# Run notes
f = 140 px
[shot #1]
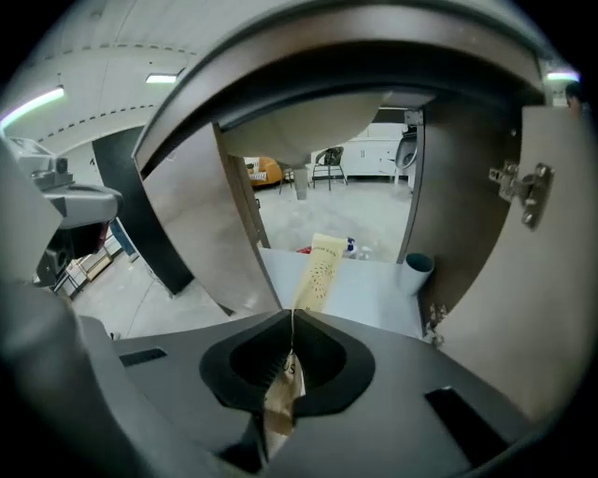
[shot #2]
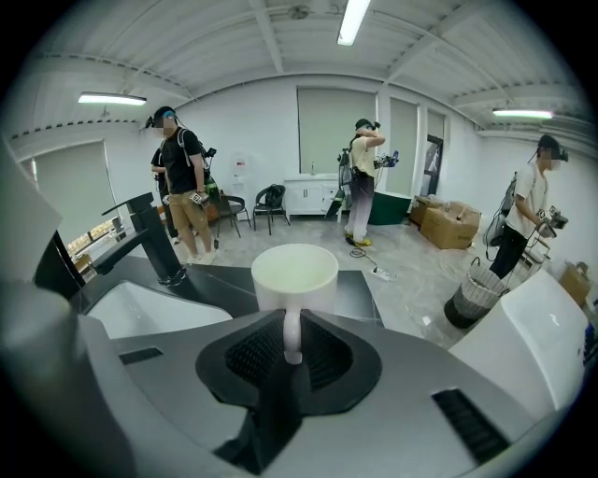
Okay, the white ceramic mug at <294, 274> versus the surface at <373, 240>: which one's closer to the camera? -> It's the white ceramic mug at <294, 274>.
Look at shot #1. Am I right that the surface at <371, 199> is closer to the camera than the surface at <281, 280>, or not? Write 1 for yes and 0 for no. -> 0
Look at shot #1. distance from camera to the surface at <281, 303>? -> Close to 42.5 cm.
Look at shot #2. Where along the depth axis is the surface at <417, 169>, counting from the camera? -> 237.2 cm.
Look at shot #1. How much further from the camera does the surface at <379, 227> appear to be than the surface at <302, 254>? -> Just about 52.3 cm.
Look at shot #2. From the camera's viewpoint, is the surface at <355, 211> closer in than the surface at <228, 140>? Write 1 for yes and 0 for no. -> 1
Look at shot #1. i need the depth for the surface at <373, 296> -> Approximately 38.6 cm.
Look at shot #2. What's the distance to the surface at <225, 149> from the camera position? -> Roughly 230.9 cm.
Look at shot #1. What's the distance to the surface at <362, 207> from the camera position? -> 149.7 cm, roughly.
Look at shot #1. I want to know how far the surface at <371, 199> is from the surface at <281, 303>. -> My estimate is 175.1 cm.
